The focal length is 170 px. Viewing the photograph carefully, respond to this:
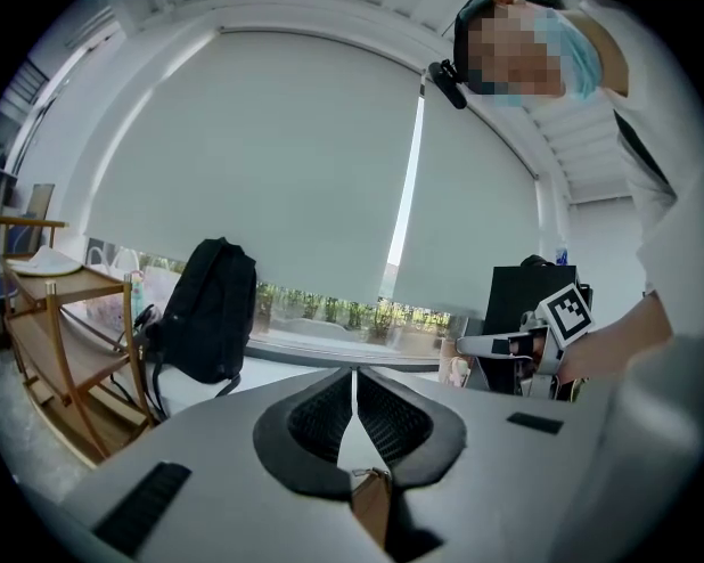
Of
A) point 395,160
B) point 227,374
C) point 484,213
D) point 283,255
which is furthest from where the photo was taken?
point 484,213

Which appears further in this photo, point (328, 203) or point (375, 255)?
point (375, 255)

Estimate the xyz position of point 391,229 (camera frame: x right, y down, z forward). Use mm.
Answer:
(184, -243, 770)

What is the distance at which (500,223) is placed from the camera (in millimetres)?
987

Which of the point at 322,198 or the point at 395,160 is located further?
the point at 395,160

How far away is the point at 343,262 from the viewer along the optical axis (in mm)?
725

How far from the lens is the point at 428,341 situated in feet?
3.54

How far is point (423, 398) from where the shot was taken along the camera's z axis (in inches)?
2.48

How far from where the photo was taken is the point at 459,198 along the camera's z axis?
865mm

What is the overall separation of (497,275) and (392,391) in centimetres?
82.0

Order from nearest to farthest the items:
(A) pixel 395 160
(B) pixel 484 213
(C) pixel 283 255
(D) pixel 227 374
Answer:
(D) pixel 227 374
(C) pixel 283 255
(A) pixel 395 160
(B) pixel 484 213

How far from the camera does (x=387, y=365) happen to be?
2.843ft

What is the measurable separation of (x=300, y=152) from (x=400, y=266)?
0.69 meters

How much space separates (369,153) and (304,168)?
0.33 m

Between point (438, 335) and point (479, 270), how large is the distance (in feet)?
1.70

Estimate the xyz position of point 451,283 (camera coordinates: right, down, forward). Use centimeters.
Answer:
(54.2, 0.9, 85.2)

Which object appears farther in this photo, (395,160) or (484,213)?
(484,213)

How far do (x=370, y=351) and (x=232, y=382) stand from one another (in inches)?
29.39

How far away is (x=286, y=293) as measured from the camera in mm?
870

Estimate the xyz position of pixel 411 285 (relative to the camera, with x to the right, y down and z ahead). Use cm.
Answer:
(28.4, 1.9, 78.5)

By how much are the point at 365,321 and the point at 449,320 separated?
1.985ft

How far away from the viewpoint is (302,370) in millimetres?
695

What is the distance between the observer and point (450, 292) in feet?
2.79
